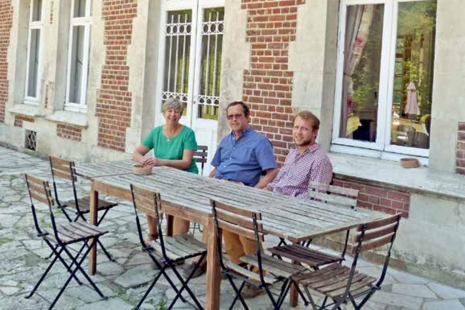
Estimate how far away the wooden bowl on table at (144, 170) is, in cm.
480.9
